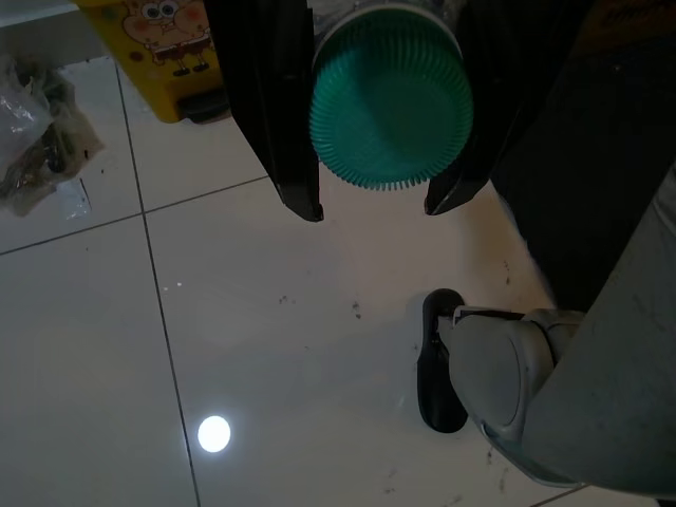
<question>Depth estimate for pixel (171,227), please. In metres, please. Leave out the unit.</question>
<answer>0.651</answer>
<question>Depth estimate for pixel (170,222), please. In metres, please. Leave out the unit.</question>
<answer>0.652</answer>
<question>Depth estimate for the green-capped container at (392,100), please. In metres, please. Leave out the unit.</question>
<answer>0.067</answer>
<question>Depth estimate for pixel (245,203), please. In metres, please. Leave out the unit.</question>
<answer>0.663</answer>
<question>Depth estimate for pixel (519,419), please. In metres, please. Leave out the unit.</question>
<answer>0.249</answer>
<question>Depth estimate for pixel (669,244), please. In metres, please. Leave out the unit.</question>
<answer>0.150</answer>
